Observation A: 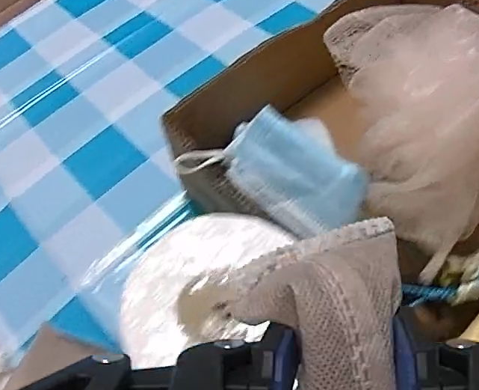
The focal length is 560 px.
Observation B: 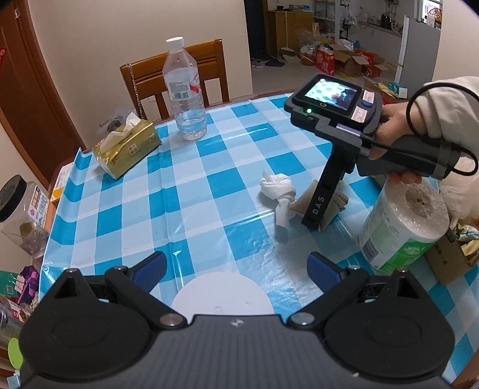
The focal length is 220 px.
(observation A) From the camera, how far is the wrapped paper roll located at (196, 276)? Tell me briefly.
Looks like 24.9 cm.
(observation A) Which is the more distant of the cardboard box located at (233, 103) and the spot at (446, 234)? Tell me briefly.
That would be the cardboard box located at (233, 103).
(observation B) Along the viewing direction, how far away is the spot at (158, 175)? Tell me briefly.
It's 39.2 cm away.
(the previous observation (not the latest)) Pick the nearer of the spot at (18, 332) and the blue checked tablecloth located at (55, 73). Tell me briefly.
That's the spot at (18, 332).
